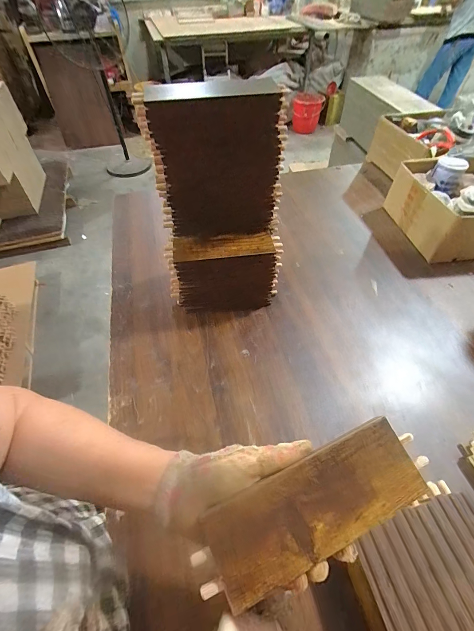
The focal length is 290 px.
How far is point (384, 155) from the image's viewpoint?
2.935ft

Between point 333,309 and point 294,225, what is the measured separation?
0.25 m

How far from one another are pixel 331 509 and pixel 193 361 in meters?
0.34

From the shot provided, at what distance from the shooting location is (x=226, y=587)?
0.689ft

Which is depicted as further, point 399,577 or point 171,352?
point 171,352

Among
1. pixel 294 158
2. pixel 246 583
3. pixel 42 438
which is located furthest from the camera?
pixel 294 158

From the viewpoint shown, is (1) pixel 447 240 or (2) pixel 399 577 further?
(1) pixel 447 240

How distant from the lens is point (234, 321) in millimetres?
582

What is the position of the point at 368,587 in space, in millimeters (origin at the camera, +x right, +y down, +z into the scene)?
(133, 275, 298)

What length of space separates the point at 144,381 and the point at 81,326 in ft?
4.14

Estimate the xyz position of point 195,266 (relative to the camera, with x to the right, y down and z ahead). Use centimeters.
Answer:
(-7.1, -8.4, 50.7)

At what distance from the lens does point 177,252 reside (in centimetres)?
50.8

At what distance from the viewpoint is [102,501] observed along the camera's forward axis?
26.3 cm

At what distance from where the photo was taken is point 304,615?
12.74 inches

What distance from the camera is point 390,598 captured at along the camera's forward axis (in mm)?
291

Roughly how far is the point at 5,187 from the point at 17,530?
6.967 feet

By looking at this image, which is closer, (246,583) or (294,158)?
(246,583)

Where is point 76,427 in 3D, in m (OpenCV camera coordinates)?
(-0.161, 0.113, 0.296)

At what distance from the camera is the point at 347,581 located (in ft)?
1.10

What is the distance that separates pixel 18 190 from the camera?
1.72m

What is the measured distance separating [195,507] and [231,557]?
4.3 centimetres

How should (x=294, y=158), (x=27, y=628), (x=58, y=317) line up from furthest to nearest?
(x=294, y=158)
(x=58, y=317)
(x=27, y=628)

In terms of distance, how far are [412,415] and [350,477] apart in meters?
0.29
